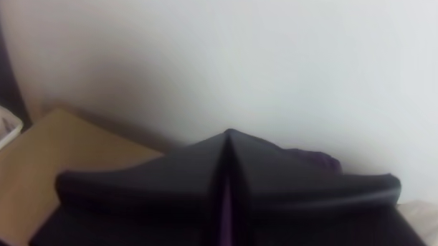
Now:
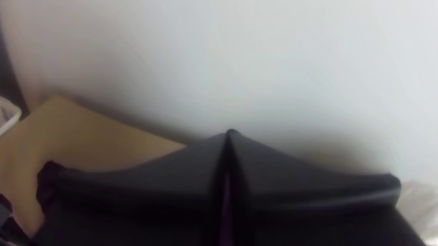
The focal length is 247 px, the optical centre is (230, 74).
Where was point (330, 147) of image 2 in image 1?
[334, 161]
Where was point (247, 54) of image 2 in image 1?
[251, 70]
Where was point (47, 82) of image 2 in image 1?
[48, 92]
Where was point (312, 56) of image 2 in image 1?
[317, 71]
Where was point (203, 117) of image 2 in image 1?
[206, 132]
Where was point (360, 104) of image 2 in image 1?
[365, 118]
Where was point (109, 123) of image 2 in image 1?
[111, 136]
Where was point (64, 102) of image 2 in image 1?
[65, 115]
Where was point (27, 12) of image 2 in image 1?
[27, 22]
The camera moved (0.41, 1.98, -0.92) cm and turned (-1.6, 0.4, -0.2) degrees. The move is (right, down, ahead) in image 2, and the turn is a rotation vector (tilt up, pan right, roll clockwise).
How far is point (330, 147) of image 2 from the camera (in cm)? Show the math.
Match in image 1: (334, 161)
Lens distortion: too large to triangulate
Estimated depth ≈ 60.7 cm
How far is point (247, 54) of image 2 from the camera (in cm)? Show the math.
Match in image 1: (251, 70)
Lens distortion: small
Without the rotation = (251, 70) rotated by (1.6, -0.4, 0.2) degrees = (249, 63)
Disparity in y = 63 - 54 = 9 px, too small to triangulate
Estimated depth ≈ 56.3 cm
